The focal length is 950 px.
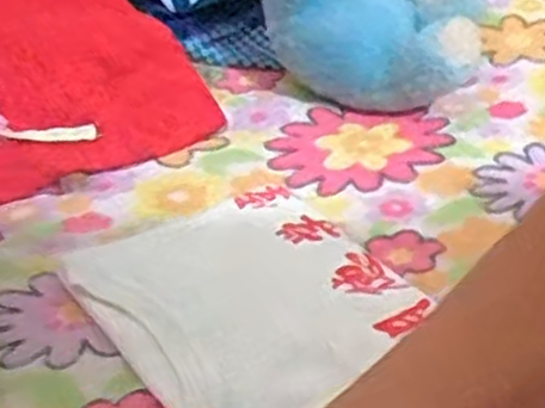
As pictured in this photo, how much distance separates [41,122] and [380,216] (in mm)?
290

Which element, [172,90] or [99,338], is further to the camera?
[172,90]

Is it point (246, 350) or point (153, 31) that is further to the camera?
point (153, 31)

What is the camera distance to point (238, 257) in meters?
0.65

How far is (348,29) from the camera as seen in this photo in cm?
79.9

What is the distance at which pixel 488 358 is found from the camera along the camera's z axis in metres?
0.30

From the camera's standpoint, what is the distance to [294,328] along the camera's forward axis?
59.7cm

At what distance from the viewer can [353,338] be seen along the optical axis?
1.921ft

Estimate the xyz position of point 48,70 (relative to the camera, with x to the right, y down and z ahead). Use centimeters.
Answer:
(-19.5, -11.6, 83.7)

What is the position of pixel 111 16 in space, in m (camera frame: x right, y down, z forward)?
(-0.151, -0.177, 0.905)

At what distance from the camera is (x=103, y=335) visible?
0.60 m

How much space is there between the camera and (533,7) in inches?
38.46

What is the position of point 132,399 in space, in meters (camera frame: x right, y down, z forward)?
(-0.083, 0.116, 0.559)

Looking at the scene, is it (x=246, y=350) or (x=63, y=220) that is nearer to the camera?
(x=246, y=350)

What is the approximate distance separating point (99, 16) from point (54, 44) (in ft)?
0.21

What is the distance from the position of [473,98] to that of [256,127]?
19.6 cm

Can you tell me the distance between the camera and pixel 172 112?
0.80 meters

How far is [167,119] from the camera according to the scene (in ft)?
2.58

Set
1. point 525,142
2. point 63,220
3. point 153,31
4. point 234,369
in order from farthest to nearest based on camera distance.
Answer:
1. point 153,31
2. point 525,142
3. point 63,220
4. point 234,369

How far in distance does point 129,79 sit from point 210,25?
4.49 inches

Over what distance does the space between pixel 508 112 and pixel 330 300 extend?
0.993 ft

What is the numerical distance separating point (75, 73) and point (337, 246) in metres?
0.32

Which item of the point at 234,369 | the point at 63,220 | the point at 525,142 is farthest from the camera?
the point at 525,142
